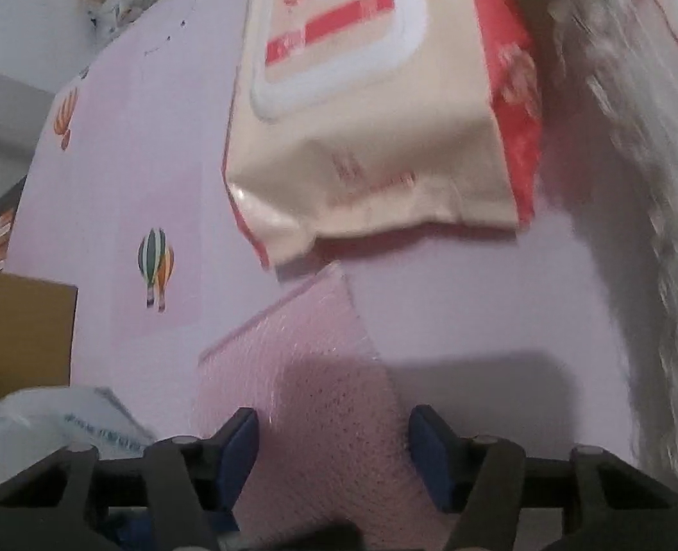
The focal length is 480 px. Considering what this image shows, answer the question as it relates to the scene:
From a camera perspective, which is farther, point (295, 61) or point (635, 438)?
point (295, 61)

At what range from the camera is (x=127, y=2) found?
133.7cm

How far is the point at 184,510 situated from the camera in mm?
65

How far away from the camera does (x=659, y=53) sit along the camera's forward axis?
68 millimetres

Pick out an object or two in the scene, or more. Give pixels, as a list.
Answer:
- sponge (307, 390)

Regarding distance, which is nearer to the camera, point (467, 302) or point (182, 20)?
point (467, 302)

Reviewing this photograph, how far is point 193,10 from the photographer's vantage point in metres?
0.324

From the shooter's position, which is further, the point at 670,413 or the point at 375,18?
the point at 375,18

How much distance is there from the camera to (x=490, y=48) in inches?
4.56

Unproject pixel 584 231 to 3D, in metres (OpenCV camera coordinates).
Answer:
(0.076, -0.015, 0.135)

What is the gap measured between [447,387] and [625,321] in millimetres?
62

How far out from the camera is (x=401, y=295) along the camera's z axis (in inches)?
6.75

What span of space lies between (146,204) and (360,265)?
0.593 ft

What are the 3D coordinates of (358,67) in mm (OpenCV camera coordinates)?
(6, -64, 139)

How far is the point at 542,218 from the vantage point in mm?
144

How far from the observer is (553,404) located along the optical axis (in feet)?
0.435

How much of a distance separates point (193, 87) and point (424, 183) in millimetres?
221

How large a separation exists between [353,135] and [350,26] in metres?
0.042
